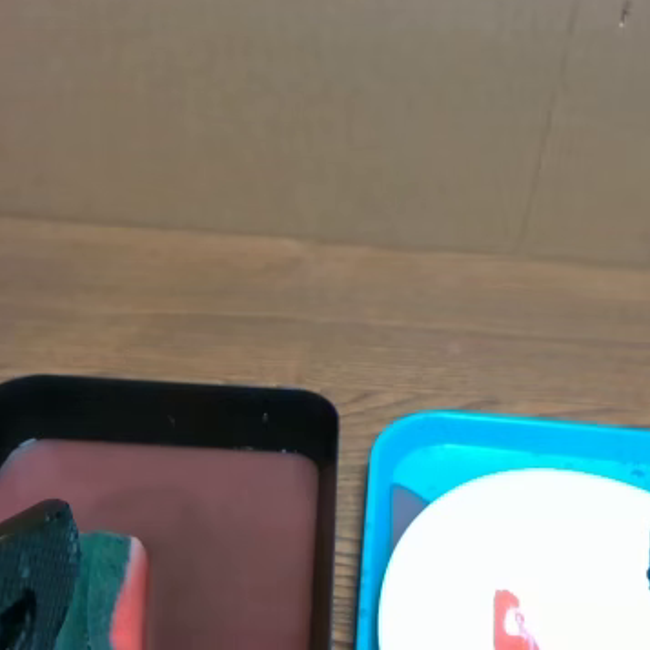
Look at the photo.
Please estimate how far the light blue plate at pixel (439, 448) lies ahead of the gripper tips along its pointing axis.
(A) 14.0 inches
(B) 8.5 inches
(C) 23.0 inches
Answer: B
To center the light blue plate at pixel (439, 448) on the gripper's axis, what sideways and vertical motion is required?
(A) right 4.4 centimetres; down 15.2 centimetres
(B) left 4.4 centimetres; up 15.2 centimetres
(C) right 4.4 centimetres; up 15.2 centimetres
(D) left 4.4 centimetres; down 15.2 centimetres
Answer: A
